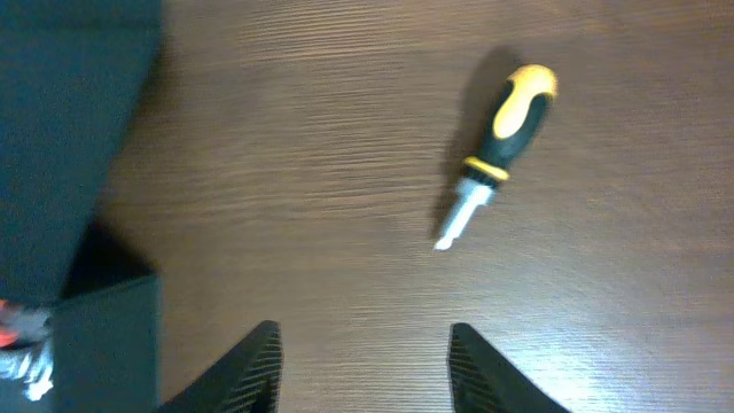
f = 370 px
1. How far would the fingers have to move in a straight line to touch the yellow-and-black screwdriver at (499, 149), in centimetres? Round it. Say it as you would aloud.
Sixteen centimetres
